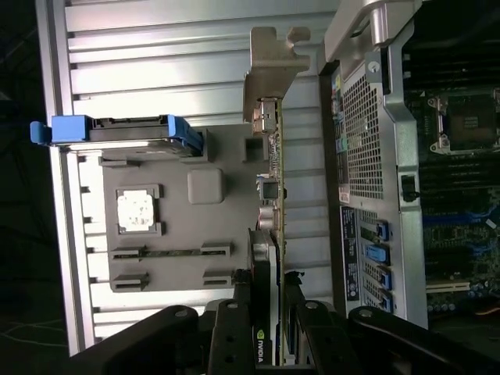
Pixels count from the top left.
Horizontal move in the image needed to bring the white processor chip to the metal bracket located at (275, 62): right.
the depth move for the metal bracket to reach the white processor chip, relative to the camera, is farther
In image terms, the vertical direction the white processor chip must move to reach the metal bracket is up.
